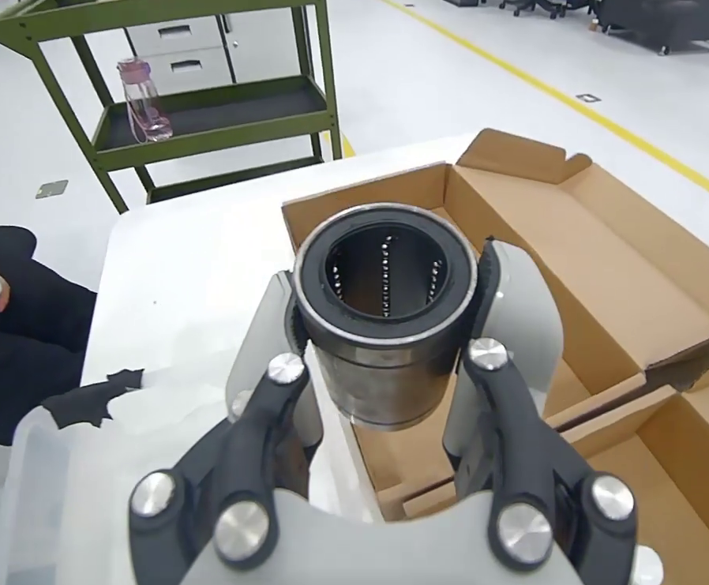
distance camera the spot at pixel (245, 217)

Looks like 53.5 cm.

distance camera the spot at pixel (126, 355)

Looks like 41.1 cm.

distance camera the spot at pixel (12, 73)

Looks like 279.0 cm.

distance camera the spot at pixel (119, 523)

Looks like 30.6 cm.

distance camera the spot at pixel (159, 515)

Looks like 6.9 cm.

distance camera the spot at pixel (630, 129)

Looks like 163.9 cm.

